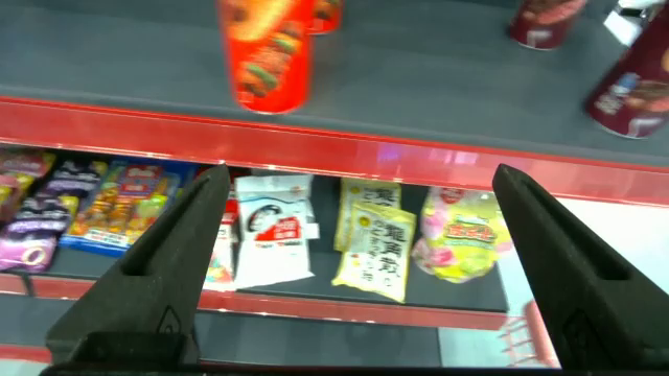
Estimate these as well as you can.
Q1. How much distance lies between pixel (111,181) and the red can seen at (267,52), point to point in meters?
A1. 0.616m

Q2. Which one's further back, the red can seen at (267,52) or pixel (93,74)?
A2. pixel (93,74)

Q3. Pixel (428,335) — depth in meters?
A3. 0.986m

Q4. Estimate the camera's range to pixel (111,181). Use meters.
A4. 0.705m

Q5. From where the camera stands, is pixel (382,59) or pixel (259,326) closer?
A5. pixel (382,59)

Q6. For this image, determine the depth of pixel (177,138). Use meters.
A6. 0.298m

Q7. Depth estimate for pixel (470,177), please. Use meters.
A7. 0.318m

